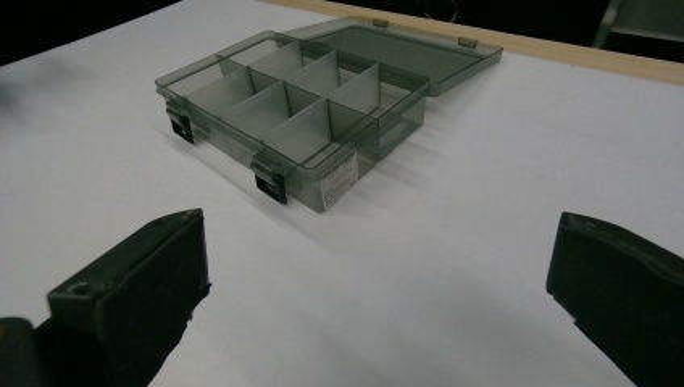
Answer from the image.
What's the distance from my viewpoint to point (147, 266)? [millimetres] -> 65 mm
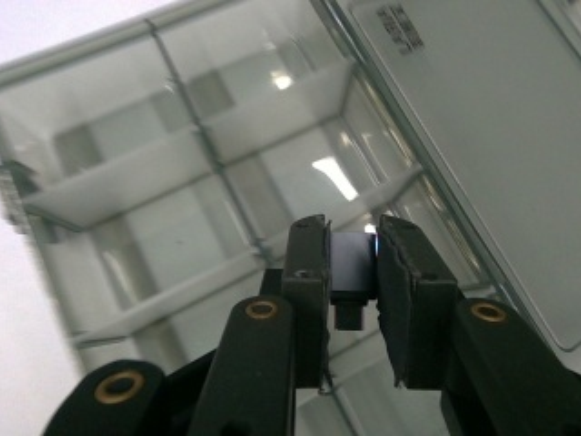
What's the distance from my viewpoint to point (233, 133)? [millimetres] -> 154 mm
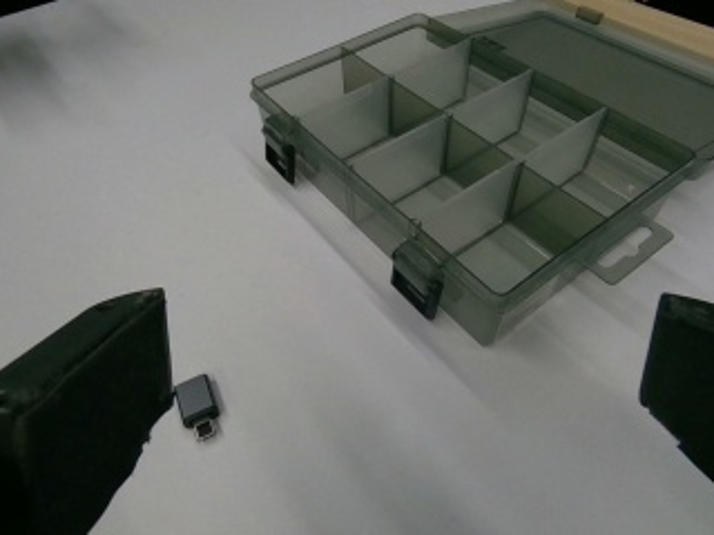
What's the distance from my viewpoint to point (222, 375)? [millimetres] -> 212 mm
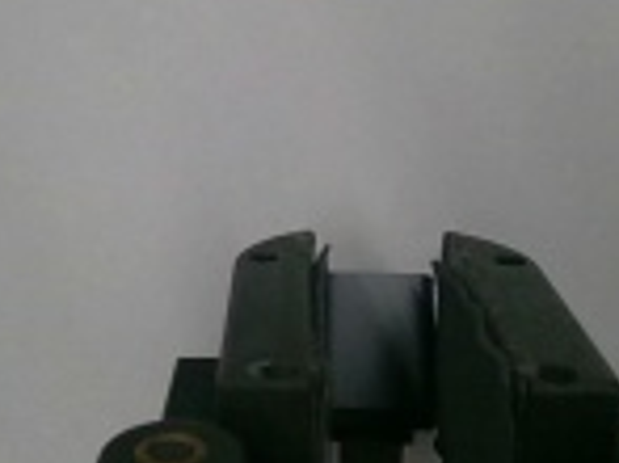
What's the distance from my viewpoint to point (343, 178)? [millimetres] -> 127 mm
